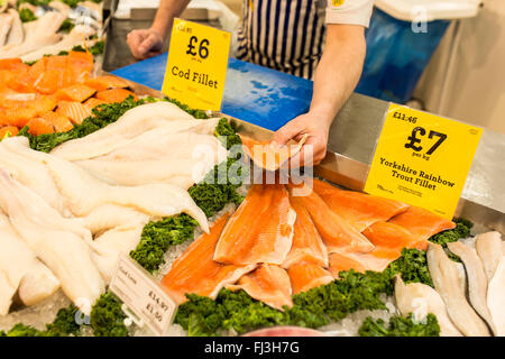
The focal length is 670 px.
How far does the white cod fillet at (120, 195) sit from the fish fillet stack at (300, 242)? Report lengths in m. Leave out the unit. 0.39
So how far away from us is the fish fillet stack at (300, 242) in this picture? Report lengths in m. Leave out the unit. 1.40
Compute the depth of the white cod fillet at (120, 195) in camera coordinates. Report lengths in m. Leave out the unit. 1.42
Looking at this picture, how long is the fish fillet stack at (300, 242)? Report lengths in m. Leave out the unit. 0.60
